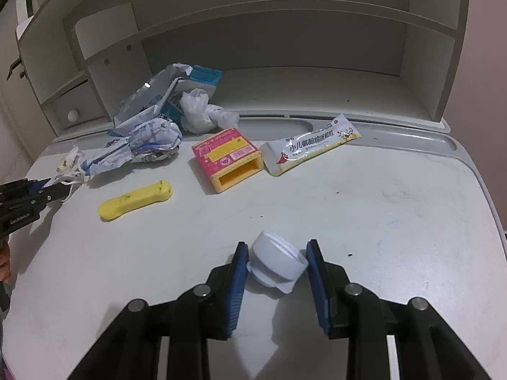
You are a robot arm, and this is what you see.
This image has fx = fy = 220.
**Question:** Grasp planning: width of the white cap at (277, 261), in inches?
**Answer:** 1.1 in

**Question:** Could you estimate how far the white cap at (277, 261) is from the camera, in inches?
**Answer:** 3.8 in

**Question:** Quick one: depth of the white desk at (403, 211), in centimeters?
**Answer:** 13.8 cm

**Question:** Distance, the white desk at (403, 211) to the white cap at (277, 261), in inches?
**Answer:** 3.9 in

